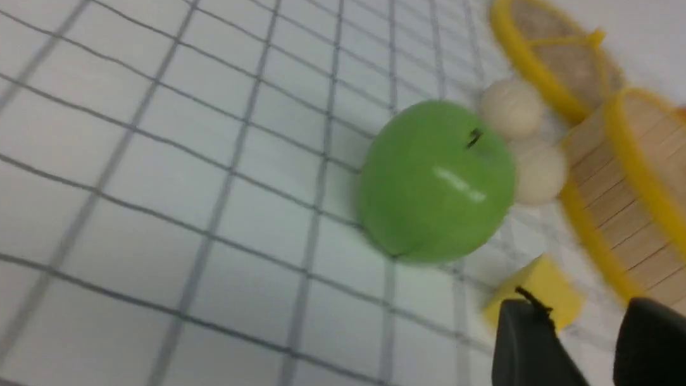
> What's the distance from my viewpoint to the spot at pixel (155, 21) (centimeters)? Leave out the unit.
31.1
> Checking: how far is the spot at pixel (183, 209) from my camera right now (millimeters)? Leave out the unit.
243
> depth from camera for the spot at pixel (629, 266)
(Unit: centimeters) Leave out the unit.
40.0
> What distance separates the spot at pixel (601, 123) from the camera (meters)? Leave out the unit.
0.440
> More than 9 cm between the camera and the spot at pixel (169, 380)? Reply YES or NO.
YES
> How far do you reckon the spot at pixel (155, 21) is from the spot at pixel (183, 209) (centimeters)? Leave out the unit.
12.5
